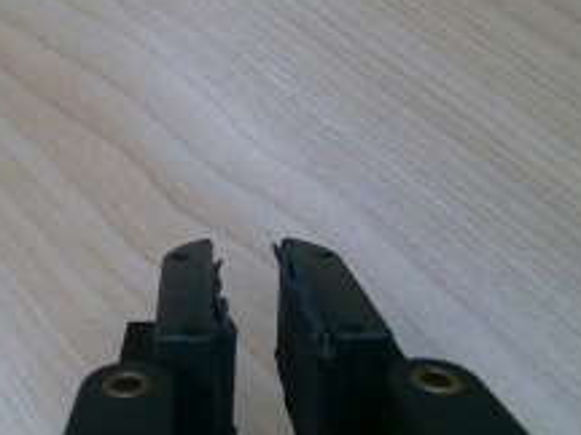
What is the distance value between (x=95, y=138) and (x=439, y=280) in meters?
0.097

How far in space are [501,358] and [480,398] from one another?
0.077 meters

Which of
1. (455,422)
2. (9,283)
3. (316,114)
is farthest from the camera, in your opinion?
(316,114)

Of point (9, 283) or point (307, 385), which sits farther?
point (9, 283)

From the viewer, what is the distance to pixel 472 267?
0.486 feet

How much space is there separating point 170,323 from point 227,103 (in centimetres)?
9.8

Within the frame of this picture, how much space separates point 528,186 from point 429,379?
0.325 ft

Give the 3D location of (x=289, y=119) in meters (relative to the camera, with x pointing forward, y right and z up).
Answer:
(0.162, -0.001, 0.027)

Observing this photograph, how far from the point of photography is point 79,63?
16.7 centimetres

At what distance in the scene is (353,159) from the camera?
0.519 ft

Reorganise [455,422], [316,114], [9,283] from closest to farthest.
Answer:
[455,422]
[9,283]
[316,114]

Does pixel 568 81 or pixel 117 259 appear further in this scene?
pixel 568 81

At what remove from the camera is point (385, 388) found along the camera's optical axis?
72 millimetres

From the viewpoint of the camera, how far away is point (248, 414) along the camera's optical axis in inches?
5.13

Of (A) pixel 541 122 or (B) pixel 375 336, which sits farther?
(A) pixel 541 122

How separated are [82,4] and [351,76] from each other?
8.5cm

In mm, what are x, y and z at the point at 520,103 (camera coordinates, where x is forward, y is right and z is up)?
(168, 60, 30)

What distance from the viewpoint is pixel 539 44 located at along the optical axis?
0.176 meters

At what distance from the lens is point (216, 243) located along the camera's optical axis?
0.147m

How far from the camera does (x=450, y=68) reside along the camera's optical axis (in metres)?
0.171

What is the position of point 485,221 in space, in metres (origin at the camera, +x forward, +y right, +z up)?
(0.153, 0.047, -0.001)

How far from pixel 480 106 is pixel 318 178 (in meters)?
0.048

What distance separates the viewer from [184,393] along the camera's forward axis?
0.074 metres
